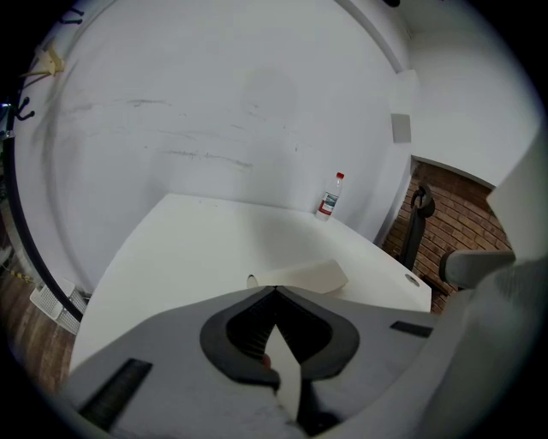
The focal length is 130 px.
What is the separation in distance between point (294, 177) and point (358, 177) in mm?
483

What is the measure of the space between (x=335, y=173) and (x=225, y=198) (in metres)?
0.56

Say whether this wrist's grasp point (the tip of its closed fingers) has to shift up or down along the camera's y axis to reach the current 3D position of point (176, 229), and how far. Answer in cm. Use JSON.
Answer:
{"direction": "up", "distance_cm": 2.9}

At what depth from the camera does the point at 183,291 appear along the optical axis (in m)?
0.14

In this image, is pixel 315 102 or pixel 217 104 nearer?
pixel 217 104

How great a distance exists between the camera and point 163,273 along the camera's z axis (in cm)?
15.1

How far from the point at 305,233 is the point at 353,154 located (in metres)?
0.57

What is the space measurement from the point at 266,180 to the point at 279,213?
143mm

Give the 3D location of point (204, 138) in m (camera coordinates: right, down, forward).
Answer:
(-0.227, -0.259, 0.351)

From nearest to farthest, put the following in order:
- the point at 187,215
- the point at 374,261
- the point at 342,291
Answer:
1. the point at 342,291
2. the point at 187,215
3. the point at 374,261

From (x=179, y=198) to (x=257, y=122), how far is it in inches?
14.62

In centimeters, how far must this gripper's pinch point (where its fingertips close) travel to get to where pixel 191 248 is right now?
19.6

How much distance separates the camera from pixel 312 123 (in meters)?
0.47

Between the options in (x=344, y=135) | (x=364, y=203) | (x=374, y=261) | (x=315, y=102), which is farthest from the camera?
(x=364, y=203)

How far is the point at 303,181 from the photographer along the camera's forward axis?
0.57 metres

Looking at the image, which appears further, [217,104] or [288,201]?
[288,201]

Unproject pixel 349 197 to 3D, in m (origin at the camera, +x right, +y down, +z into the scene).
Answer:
(0.488, -0.132, 0.760)

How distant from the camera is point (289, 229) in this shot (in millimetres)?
413

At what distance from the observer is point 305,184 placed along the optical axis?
0.58 meters

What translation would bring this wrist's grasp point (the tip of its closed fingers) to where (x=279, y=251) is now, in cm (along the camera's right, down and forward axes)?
(0.5, 2.5, 18.5)

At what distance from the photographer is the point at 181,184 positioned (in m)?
0.38

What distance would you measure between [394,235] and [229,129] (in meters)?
1.37

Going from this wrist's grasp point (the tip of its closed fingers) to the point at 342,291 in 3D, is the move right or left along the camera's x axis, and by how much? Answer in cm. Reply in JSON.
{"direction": "right", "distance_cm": 13.4}

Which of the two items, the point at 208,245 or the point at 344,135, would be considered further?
the point at 344,135

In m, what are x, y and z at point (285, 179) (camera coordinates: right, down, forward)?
(0.048, -0.163, 0.534)

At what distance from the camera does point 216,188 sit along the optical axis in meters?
0.44

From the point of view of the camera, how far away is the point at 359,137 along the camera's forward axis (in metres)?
0.59
